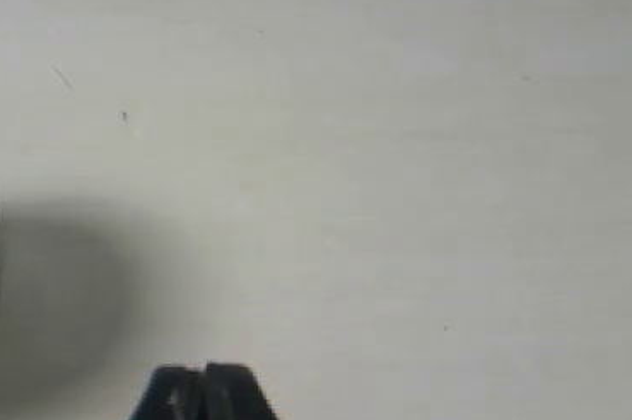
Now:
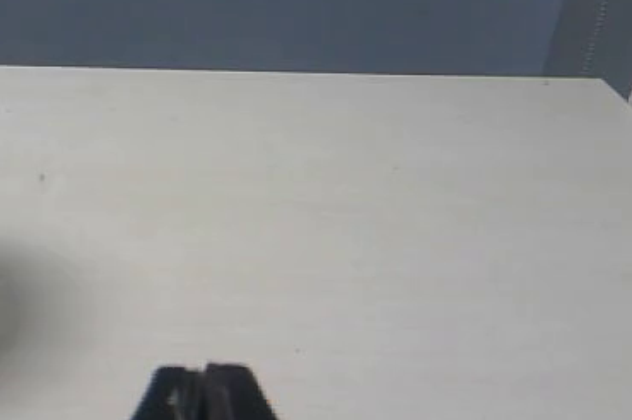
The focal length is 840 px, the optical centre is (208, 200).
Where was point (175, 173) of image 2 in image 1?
[271, 101]
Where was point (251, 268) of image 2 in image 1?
[375, 223]
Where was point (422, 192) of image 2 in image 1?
[560, 110]
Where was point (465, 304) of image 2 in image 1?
[629, 259]
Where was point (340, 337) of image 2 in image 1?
[489, 309]
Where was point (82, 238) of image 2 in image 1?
[180, 192]
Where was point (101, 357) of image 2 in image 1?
[222, 347]
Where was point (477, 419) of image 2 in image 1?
out of view
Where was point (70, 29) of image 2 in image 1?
out of view
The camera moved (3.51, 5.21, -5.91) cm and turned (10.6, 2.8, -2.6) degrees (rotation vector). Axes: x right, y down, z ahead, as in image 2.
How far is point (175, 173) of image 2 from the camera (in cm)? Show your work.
In image 1: (271, 101)
Lens distortion: small
Corrected for the turn = (271, 101) rotated by (-10.6, -2.8, 2.6) degrees = (230, 259)
Disparity in y = 259 - 173 = 86 px
Pixels from centre = 259 - 200 = 59 px
Depth = (focal length · move down - pixels from centre · move ahead) / disparity = (840 · 5.21 - 59 · (-5.91)) / 86 = (4376.4 - (-348.69)) / 86 = 4725.09 / 86 = 54.9 cm
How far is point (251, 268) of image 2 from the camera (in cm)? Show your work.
In image 1: (375, 223)
Lens distortion: small
Corrected for the turn = (375, 223) rotated by (-10.6, -2.8, 2.6) degrees = (331, 387)
Disparity in y = 387 - 268 = 119 px
Pixels from centre = 387 - 200 = 187 px
Depth = (focal length · move down - pixels from centre · move ahead) / disparity = (840 · 5.21 - 187 · (-5.91)) / 119 = (4376.4 - (-1105.17)) / 119 = 5481.57 / 119 = 46.1 cm
